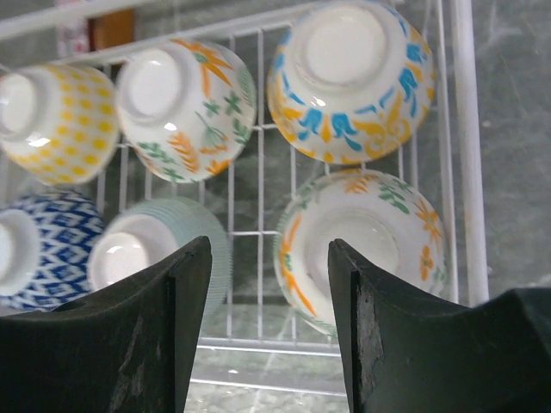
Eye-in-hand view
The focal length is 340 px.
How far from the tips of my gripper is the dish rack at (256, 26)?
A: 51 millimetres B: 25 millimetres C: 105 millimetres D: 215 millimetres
D: 215 millimetres
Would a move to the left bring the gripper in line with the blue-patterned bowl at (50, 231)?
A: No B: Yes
B: Yes
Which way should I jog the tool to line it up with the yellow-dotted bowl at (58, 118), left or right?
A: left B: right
A: left
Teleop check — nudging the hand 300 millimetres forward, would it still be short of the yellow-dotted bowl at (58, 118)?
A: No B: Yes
A: No
